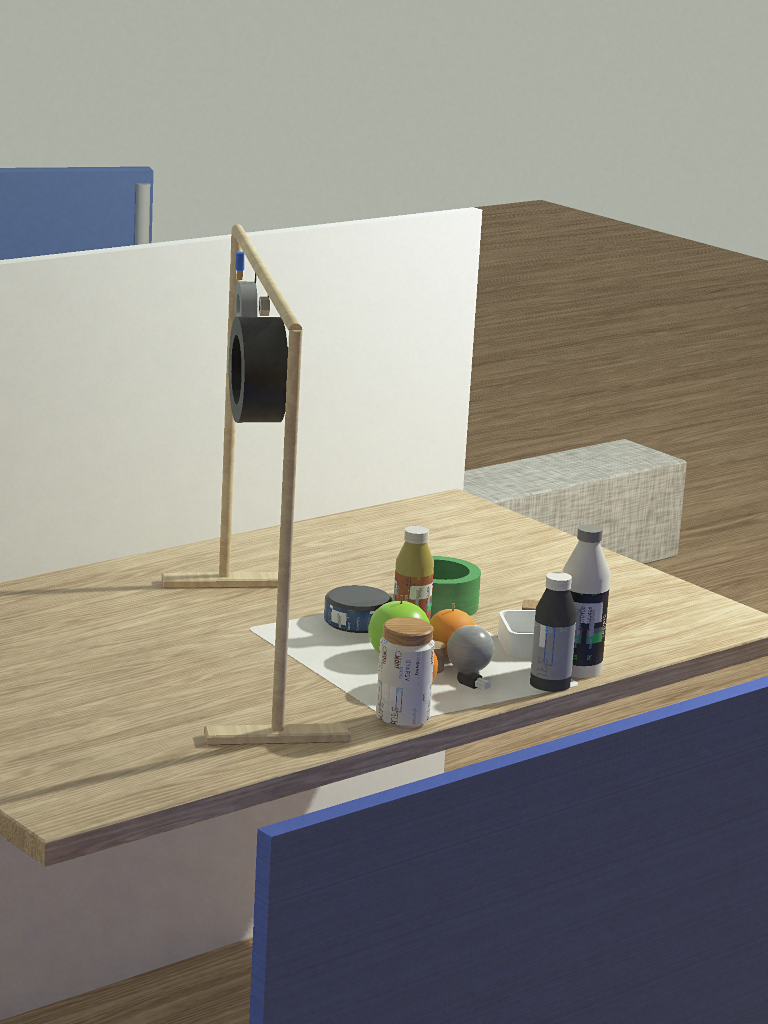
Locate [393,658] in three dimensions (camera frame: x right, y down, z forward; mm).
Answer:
(11, 164, 2763)

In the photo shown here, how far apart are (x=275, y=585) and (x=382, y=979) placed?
0.989m

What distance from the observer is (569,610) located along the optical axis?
113.98 inches

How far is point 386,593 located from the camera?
3.106m

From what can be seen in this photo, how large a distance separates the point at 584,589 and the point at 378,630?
251mm

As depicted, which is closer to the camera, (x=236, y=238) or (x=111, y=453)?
(x=236, y=238)

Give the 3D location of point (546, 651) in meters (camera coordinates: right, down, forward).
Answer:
(0.191, 0.164, 2.905)

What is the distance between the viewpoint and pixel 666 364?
697.0cm

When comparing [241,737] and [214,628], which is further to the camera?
[214,628]

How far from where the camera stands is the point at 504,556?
337.6 cm

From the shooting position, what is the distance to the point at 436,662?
2.885 metres

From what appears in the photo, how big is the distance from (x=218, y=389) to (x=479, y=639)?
23.45 inches

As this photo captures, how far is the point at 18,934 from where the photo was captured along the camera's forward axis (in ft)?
10.996

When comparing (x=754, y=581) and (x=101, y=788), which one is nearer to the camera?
(x=101, y=788)

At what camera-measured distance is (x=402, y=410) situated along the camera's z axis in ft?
11.617

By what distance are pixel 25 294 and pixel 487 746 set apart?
1.577m

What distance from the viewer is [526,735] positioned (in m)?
4.406
